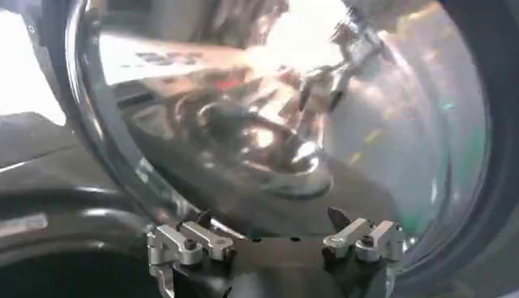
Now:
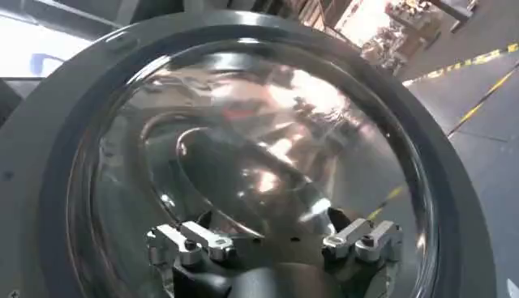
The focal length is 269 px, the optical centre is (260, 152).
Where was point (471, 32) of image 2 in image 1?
out of view
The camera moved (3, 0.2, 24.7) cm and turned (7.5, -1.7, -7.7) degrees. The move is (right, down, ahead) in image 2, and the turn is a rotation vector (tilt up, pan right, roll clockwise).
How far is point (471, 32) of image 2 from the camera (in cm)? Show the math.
Same point in image 1: out of view, so can't triangulate
Depth ≈ 249.2 cm
